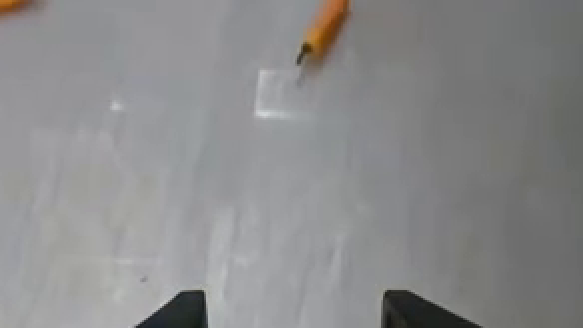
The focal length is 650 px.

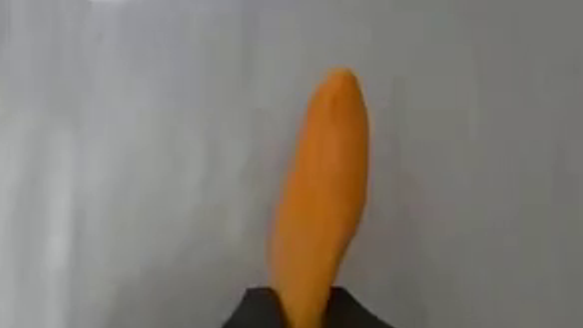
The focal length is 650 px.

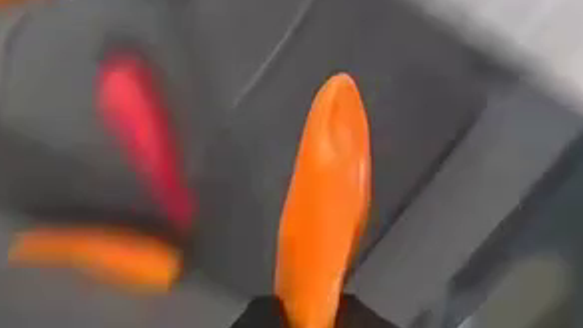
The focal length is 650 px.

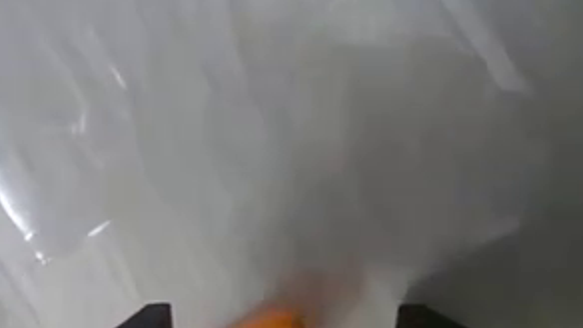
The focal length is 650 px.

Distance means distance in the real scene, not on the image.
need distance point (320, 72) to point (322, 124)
About 8 mm
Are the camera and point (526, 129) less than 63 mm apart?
No
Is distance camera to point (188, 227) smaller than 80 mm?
No
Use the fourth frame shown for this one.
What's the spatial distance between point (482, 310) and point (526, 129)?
About 28 mm
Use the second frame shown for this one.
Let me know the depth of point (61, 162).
About 112 mm
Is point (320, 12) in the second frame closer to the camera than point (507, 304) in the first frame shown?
Yes
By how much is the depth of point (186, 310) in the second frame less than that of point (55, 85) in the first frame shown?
273 mm
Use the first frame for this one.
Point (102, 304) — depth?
About 321 mm
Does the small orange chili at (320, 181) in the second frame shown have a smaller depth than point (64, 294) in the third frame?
Yes
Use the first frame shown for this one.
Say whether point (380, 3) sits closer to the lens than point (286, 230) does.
No
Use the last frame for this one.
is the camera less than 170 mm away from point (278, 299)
Yes
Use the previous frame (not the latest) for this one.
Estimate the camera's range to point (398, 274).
About 267 mm
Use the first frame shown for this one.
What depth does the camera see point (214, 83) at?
About 379 mm
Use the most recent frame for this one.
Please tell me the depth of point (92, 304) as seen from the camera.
About 137 mm
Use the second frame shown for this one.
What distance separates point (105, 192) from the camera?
About 112 mm
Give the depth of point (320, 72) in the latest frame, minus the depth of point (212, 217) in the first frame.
-243 mm
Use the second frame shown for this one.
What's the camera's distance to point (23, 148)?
About 112 mm
